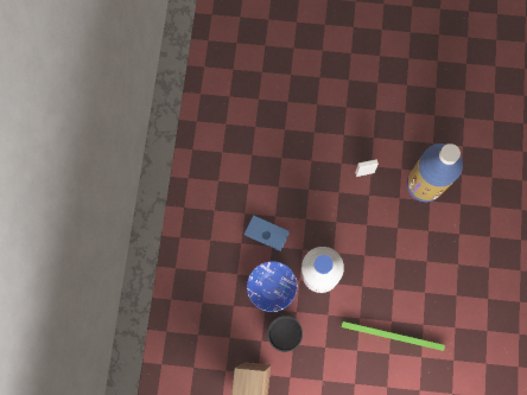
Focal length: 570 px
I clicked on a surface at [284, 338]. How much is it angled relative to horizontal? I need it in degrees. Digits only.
0

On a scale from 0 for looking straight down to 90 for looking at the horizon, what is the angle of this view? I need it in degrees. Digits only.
14

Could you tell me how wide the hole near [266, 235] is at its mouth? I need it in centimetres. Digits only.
1.6

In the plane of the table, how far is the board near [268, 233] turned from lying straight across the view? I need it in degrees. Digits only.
25

